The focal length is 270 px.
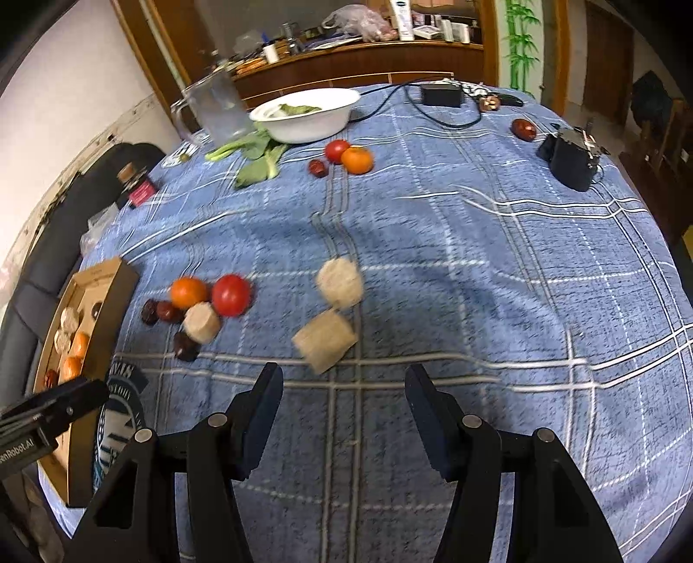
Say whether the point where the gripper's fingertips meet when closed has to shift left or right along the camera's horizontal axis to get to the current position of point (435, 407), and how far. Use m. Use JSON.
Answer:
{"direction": "right", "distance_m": 0.030}

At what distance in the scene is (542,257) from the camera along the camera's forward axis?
0.529ft

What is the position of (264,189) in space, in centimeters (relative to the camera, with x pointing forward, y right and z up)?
(26.3, -8.5, 11.9)

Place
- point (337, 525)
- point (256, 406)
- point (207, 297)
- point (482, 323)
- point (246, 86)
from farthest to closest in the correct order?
point (246, 86) → point (207, 297) → point (482, 323) → point (337, 525) → point (256, 406)

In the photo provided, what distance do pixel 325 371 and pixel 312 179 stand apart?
0.677ft

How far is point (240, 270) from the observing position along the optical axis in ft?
0.70

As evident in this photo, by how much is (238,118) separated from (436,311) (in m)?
0.42

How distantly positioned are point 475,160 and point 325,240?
0.19 metres

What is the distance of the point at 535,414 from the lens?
11.1 centimetres

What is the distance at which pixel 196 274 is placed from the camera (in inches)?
8.93

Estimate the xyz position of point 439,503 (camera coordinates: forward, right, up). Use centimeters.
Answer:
(10.2, 5.0, -10.7)

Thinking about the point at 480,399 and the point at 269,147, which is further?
the point at 269,147

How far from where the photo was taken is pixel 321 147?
300mm

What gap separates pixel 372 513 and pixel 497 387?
9.5 centimetres

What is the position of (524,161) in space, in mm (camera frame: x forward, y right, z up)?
(220, 206, 156)

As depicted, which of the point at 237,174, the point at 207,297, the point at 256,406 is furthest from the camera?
the point at 237,174

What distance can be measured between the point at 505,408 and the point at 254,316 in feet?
0.57

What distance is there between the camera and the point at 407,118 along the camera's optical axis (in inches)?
12.09

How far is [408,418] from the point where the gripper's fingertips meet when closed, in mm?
45

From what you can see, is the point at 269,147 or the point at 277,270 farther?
the point at 269,147

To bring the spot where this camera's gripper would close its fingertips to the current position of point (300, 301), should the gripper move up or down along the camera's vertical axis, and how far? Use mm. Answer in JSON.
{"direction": "up", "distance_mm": 35}

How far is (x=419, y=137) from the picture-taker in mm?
273

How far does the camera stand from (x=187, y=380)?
171 mm

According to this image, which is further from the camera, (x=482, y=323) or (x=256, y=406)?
(x=482, y=323)

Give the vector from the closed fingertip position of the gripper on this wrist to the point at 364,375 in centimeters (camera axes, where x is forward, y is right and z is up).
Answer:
(2.1, 1.2, -0.8)

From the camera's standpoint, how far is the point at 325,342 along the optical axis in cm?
14.2

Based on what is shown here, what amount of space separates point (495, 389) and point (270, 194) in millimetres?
263
